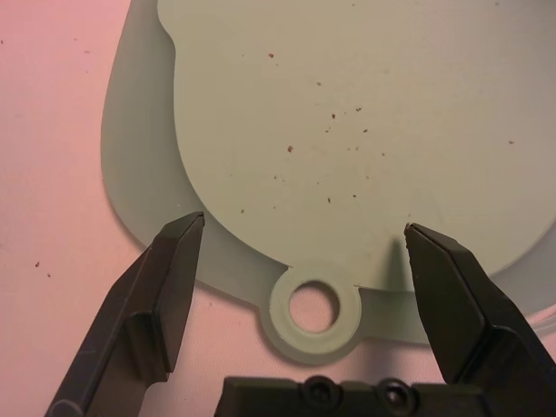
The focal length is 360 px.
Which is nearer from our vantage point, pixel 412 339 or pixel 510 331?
pixel 510 331

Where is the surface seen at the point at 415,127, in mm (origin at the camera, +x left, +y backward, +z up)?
(-57, -150, 34)

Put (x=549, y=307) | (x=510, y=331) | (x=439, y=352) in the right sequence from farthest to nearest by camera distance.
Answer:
1. (x=549, y=307)
2. (x=439, y=352)
3. (x=510, y=331)

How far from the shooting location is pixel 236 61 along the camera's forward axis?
161 millimetres

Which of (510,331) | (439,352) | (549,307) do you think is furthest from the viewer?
(549,307)

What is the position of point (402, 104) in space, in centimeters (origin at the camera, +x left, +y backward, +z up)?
(-5.2, -15.2, 4.4)

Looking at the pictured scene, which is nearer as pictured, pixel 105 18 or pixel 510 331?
pixel 510 331

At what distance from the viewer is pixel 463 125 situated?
14.8 cm

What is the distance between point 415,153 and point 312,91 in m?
0.051

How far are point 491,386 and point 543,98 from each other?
12.4 cm

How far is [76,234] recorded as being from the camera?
0.164 metres

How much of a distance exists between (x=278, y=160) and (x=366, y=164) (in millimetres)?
37

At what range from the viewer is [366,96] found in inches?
6.05

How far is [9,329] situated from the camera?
163 millimetres

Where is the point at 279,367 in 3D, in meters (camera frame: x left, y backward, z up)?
(-0.001, -0.148, -0.066)

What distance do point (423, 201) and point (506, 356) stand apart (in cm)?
7.9

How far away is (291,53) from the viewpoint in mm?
159

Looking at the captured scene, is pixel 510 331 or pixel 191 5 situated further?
pixel 191 5

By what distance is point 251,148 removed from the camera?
0.513 ft

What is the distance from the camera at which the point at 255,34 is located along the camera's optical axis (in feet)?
0.530

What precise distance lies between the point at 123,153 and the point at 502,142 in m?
0.164

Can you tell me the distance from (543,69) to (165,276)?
6.55 inches

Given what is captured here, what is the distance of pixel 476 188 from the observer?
145 millimetres
